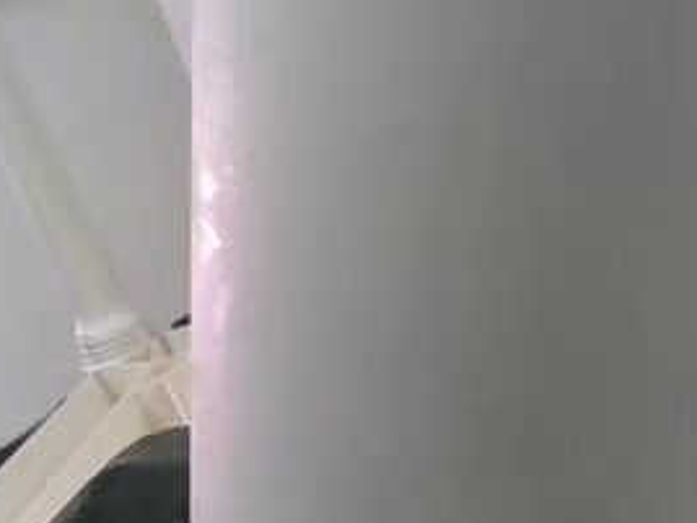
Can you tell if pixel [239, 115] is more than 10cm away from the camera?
nope
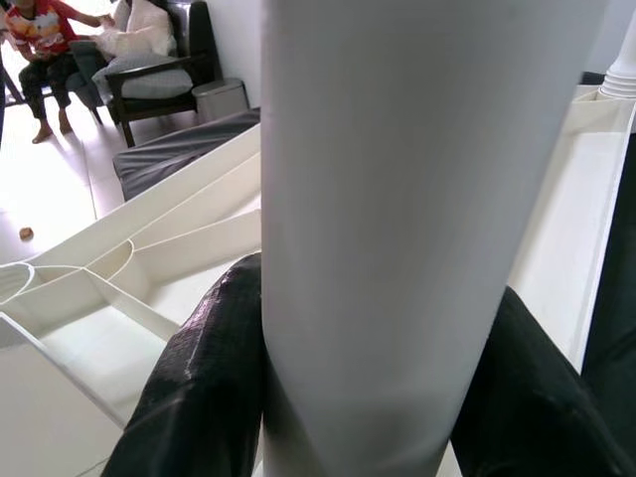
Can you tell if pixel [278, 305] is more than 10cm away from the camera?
nope
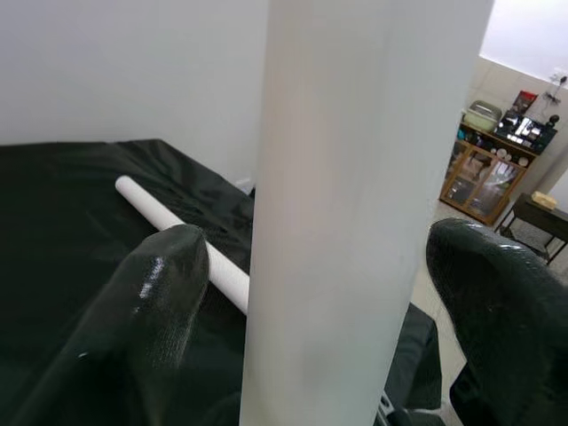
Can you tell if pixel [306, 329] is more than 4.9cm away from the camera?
yep
